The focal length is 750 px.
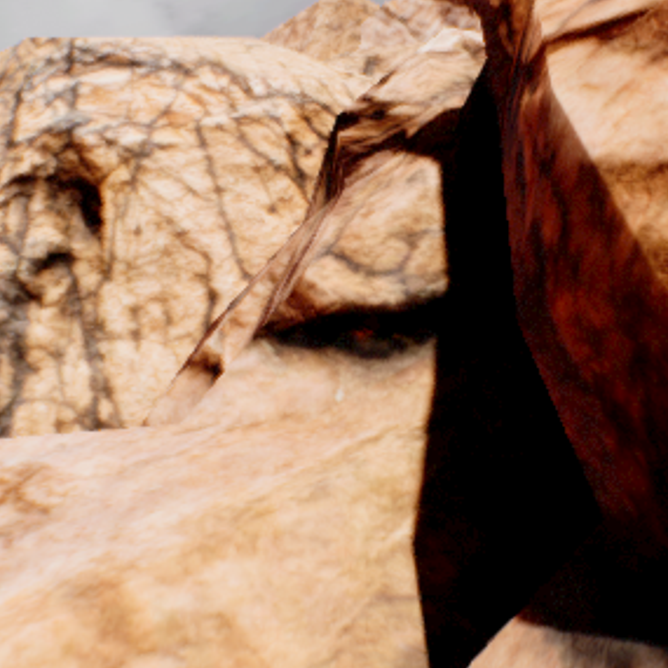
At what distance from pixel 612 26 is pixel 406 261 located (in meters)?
3.21

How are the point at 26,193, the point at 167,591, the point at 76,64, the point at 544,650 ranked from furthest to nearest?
the point at 76,64 → the point at 26,193 → the point at 167,591 → the point at 544,650

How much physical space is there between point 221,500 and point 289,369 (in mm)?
1353

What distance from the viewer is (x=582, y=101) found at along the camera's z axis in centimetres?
289

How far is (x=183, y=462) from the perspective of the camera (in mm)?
5753

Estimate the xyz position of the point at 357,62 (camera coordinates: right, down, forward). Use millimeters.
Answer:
(1217, -13958, 36608)

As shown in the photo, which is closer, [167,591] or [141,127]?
[167,591]

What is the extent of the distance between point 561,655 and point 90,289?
15.2 metres

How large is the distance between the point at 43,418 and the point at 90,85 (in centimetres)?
781

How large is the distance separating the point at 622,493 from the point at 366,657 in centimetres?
198

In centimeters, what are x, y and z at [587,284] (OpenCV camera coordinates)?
(97, -20, 277)

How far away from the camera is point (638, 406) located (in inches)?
104

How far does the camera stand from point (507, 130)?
15.0 feet

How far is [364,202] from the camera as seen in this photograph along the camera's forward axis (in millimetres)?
6748

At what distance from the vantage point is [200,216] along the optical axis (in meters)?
16.8

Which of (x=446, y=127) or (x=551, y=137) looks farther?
(x=446, y=127)

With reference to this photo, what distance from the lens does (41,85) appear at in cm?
1834

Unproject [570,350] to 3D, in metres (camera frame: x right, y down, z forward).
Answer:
(0.98, 0.05, 3.03)

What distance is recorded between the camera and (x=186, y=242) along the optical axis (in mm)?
16697

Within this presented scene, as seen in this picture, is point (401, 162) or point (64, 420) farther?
point (64, 420)

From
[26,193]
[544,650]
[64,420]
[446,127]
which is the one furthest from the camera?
[26,193]

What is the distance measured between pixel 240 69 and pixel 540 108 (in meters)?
16.4

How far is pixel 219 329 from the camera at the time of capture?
9.59 metres
